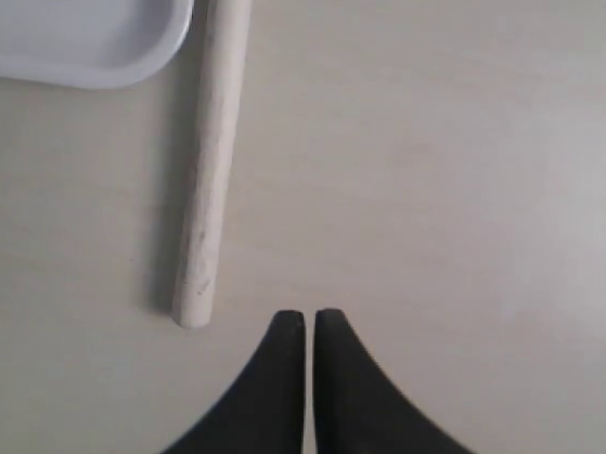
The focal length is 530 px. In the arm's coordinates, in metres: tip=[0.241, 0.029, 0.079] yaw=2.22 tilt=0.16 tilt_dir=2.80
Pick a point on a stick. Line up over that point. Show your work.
Stick: at (221, 23)
Spot straight below the gripper: (273, 227)
Error right in the image ~ -0.019 m
Error up in the image ~ 0.075 m
Image right, in the arm's axes = (cos(yaw), sin(yaw)) = (cos(2.22), sin(2.22)) = (-0.605, 0.797)
Image up, in the arm's axes = (-sin(yaw), cos(yaw)) = (-0.797, -0.605)
Move = error right * image right + error up * image up = -0.019 * (-0.605, 0.797) + 0.075 * (-0.797, -0.605) = (-0.048, -0.061) m
Target = tip + move = (0.241, 0.029) + (-0.048, -0.061) = (0.193, -0.032) m
Distance to move = sqrt((-0.048)**2 + (-0.061)**2) = 0.078 m
Lined up before moving (within 0.02 m)? 0.078 >= 0.02, so no
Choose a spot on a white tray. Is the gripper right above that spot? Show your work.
White tray: at (84, 25)
Spot straight below the gripper: (273, 227)
Error right in the image ~ -0.065 m
Error up in the image ~ 0.072 m
Image right, in the arm's axes = (cos(yaw), sin(yaw)) = (cos(2.22), sin(2.22)) = (-0.605, 0.797)
Image up, in the arm's axes = (-sin(yaw), cos(yaw)) = (-0.797, -0.605)
Move = error right * image right + error up * image up = -0.065 * (-0.605, 0.797) + 0.072 * (-0.797, -0.605) = (-0.018, -0.095) m
Target = tip + move = (0.241, 0.029) + (-0.018, -0.095) = (0.223, -0.066) m
Distance to move = sqrt((-0.018)**2 + (-0.095)**2) = 0.097 m
Lined up (within 0.02 m)? 0.097 >= 0.02, so no
